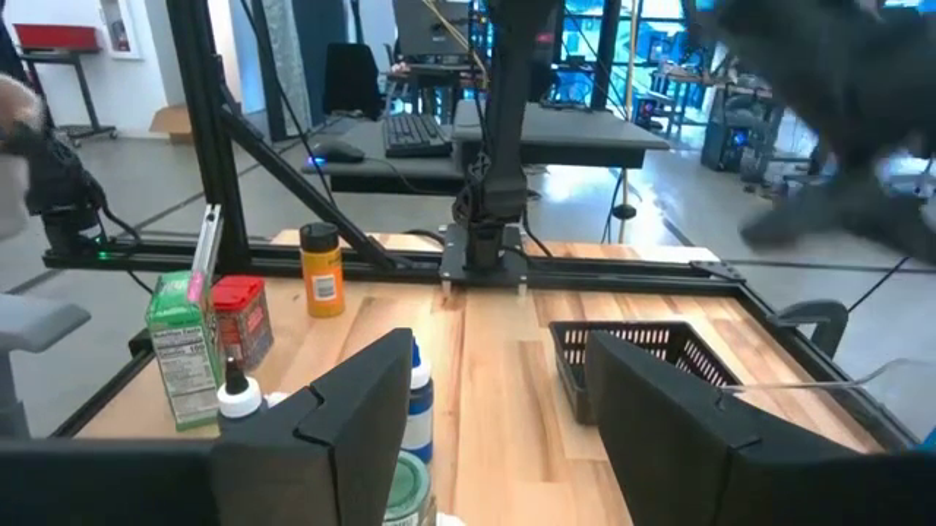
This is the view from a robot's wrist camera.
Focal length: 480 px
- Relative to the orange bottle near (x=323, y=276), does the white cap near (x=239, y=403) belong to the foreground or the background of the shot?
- the foreground
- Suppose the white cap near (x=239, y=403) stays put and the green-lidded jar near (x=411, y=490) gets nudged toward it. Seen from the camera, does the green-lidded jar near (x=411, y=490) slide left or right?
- left
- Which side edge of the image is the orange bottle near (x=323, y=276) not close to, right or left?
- right
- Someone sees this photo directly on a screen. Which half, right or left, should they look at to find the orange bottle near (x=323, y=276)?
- left
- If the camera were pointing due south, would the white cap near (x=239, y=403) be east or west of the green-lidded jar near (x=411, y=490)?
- east
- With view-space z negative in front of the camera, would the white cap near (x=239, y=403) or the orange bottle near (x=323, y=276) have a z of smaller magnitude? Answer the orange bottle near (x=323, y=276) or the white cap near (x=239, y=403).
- the white cap
